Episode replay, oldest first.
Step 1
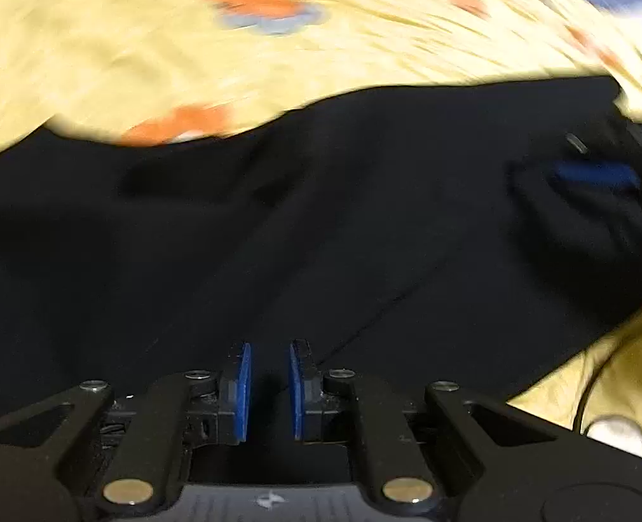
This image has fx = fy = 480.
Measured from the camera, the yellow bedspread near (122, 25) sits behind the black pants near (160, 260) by 7.1in.
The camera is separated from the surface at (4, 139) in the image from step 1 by 10.9in.
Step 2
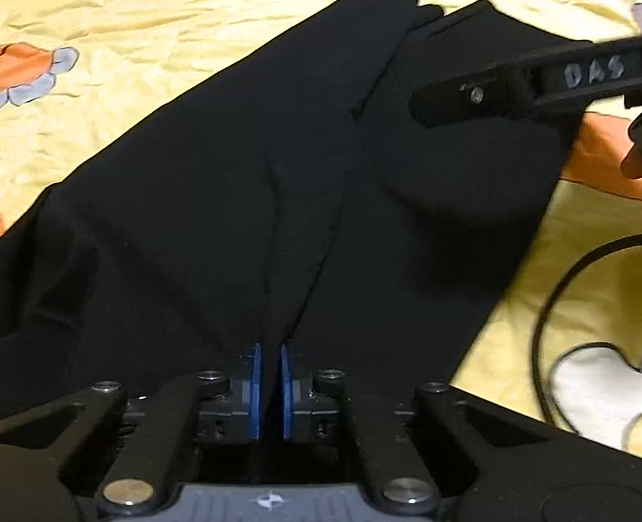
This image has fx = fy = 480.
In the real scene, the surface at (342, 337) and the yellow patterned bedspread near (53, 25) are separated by 17.8in, point to point.
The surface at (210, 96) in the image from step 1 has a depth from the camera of 12.5in.
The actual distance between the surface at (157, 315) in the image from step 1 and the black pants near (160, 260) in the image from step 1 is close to 1.1in.
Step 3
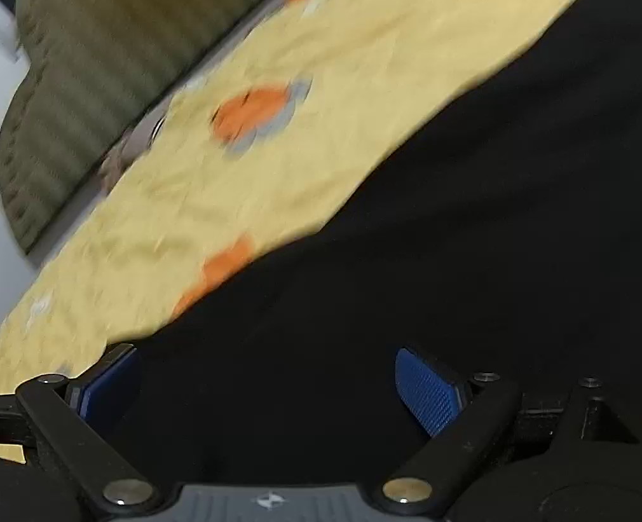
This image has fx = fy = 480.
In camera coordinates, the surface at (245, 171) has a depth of 14.5in.
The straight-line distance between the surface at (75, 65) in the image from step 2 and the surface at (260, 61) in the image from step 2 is 6.9in.
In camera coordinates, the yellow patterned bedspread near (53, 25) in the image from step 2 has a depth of 15.6in.
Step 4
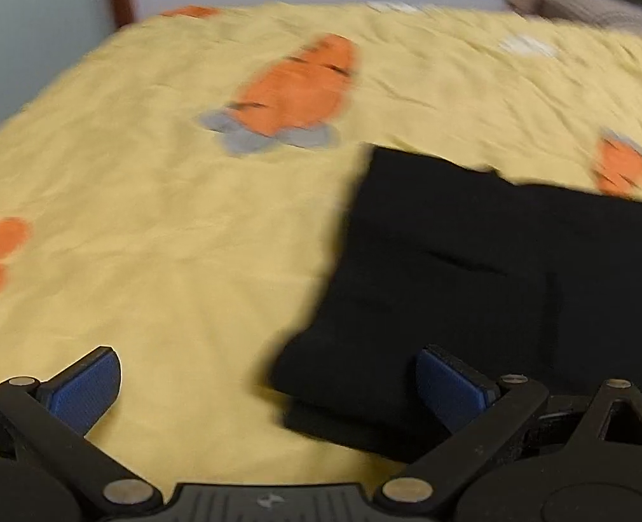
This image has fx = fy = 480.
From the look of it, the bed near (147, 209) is 9.6in from the camera.
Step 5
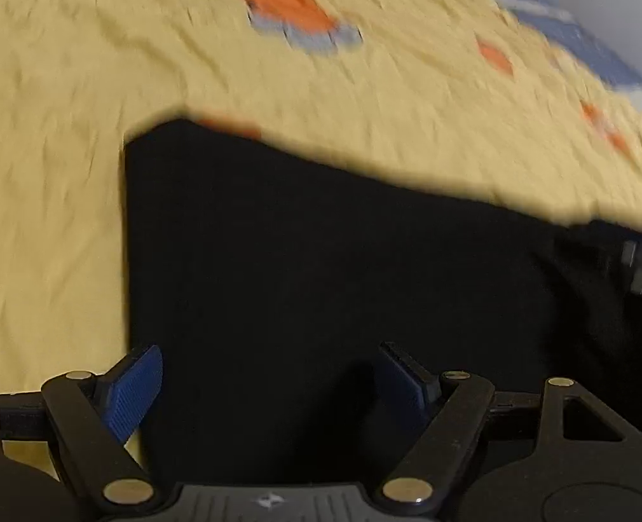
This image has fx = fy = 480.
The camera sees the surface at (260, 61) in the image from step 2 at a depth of 10.7in.
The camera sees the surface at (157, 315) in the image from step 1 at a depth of 7.5in.
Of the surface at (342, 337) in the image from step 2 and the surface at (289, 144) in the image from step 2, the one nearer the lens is the surface at (342, 337) in the image from step 2.
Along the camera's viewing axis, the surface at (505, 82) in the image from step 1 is 13.9in out.
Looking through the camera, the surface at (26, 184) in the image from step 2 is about 9.5in away.
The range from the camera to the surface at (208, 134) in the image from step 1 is 11.3in.
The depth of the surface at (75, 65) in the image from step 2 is 12.9in.
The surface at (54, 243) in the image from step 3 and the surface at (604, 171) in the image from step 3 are 51.7in apart.
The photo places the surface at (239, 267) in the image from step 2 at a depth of 7.6in.
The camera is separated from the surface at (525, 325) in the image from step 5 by 8.8in.
